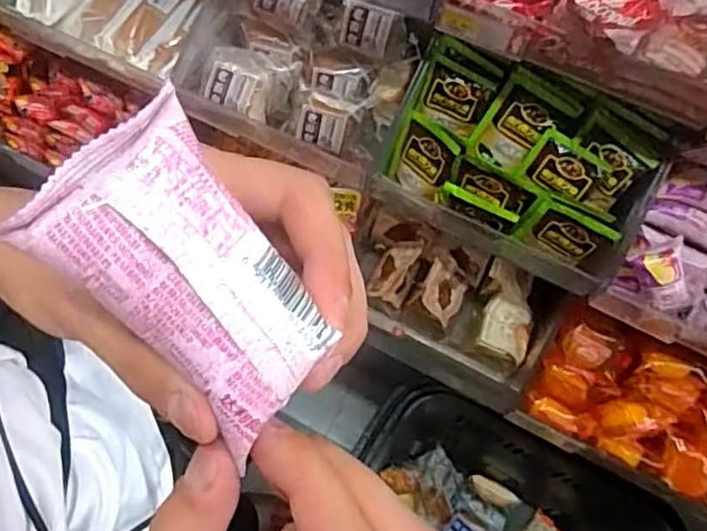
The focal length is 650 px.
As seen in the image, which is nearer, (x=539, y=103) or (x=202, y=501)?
(x=202, y=501)

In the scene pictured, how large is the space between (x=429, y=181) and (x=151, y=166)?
0.706m

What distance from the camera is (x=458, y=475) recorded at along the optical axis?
1.483 metres

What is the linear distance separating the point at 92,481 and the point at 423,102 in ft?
1.994

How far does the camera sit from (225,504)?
18.9cm

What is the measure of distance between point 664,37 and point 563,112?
18.8cm

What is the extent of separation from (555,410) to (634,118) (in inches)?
15.88

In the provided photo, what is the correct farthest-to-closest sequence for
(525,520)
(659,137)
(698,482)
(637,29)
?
(525,520)
(698,482)
(659,137)
(637,29)

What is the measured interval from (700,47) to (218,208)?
609mm

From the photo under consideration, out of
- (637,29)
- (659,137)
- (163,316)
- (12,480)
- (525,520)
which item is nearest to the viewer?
(163,316)

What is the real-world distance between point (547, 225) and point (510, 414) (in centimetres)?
30.3

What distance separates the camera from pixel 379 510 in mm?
196

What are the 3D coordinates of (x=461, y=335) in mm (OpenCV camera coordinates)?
(174, 113, 1103)

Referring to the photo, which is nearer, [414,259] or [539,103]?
[539,103]

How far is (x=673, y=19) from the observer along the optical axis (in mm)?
622

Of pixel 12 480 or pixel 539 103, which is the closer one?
pixel 12 480

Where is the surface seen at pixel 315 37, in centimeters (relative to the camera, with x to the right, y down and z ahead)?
(-5.5, -33.2, 93.5)

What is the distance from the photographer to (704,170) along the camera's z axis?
2.689ft

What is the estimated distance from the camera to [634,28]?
0.623 m

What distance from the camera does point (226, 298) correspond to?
17.0 centimetres

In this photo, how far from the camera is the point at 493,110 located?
2.723 feet

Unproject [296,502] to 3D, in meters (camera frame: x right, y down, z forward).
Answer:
(-0.016, 0.065, 0.186)

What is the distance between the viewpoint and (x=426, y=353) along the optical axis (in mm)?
1081
